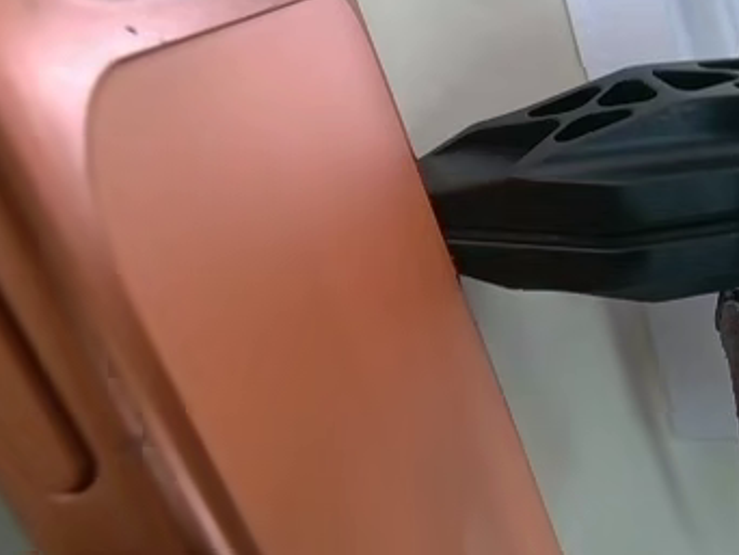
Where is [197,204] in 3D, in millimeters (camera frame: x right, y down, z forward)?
(-12, -5, 59)

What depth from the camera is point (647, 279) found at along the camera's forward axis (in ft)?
0.375

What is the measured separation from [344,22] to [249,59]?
0.089 feet

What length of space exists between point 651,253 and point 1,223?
0.087 metres

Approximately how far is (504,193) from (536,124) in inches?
0.52

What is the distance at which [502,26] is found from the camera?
157 millimetres

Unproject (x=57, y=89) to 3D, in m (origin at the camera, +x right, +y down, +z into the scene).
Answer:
(-0.018, -0.011, 0.050)

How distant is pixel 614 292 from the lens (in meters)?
0.115

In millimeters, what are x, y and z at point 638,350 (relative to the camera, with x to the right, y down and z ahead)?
(59, 16, 183)

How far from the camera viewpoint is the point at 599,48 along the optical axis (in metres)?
0.177

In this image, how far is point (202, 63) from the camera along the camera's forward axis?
62 millimetres

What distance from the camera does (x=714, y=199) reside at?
0.111m

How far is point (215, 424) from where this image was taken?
0.063 meters

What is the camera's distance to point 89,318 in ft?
0.171

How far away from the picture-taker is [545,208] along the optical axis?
0.111 m

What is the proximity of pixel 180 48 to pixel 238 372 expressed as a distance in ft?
0.079

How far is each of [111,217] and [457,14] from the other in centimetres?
10.7
